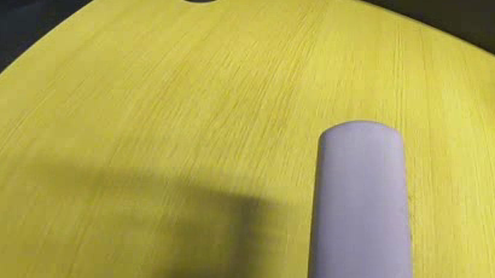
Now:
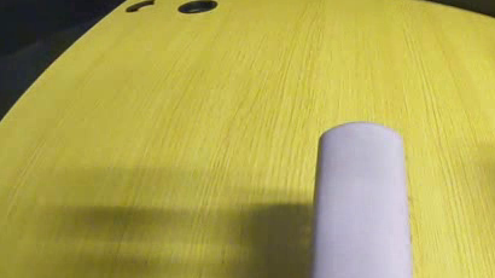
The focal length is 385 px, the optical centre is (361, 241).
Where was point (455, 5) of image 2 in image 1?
[456, 33]
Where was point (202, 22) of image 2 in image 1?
[202, 11]
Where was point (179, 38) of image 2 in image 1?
[177, 24]
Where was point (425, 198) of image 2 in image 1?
hidden
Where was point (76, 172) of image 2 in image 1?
[51, 152]
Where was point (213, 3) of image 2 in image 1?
out of view
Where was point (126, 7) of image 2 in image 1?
out of view
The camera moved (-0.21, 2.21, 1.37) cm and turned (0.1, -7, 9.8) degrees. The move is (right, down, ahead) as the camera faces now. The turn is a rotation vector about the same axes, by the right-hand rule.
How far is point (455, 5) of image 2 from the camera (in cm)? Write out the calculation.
In image 1: (456, 33)
Lens distortion: too large to triangulate
Estimated depth ≈ 51.9 cm
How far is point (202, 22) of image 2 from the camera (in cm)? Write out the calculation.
In image 1: (202, 11)
Lens distortion: too large to triangulate
Estimated depth ≈ 37.6 cm
